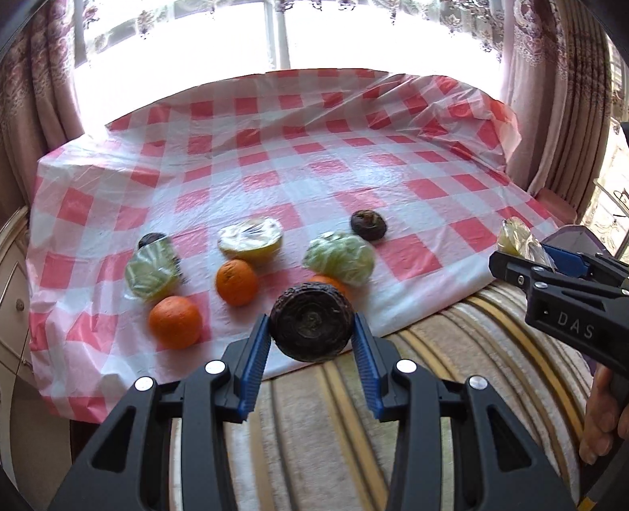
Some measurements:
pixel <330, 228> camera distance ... 0.274 m
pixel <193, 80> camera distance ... 0.492 m
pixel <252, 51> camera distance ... 0.564 m
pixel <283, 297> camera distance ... 0.112 m
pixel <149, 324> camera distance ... 0.156 m
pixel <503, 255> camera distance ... 0.128 m
